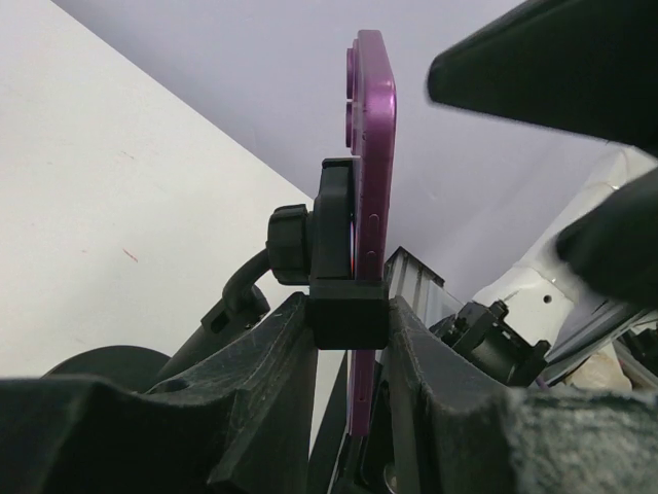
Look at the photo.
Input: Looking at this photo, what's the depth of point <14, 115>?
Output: Roughly 433 millimeters
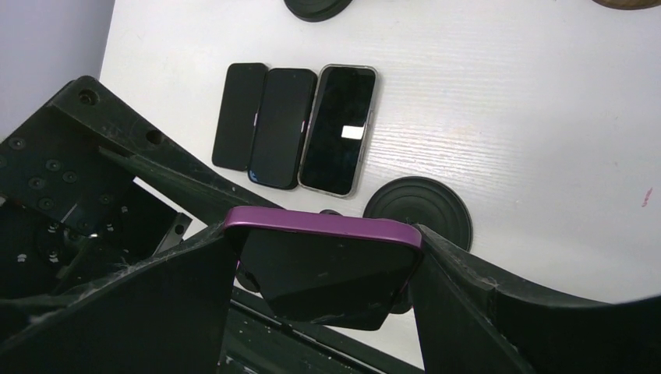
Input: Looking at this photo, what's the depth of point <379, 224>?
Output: Roughly 111 millimeters
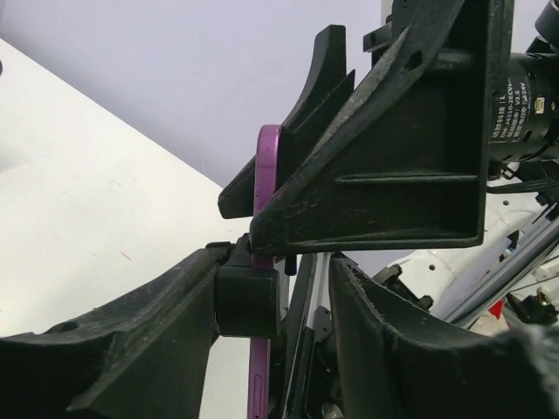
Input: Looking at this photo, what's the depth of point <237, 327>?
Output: Roughly 131 millimeters
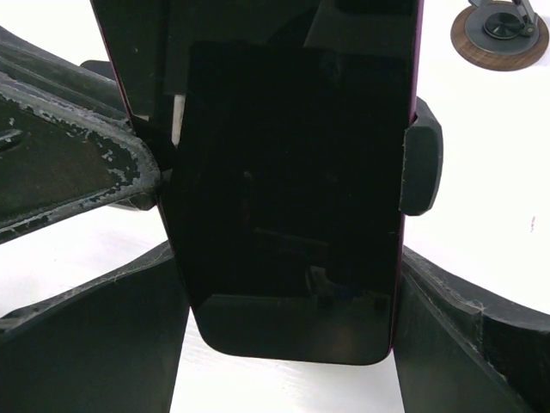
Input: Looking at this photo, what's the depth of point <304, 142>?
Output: Roughly 95 millimeters
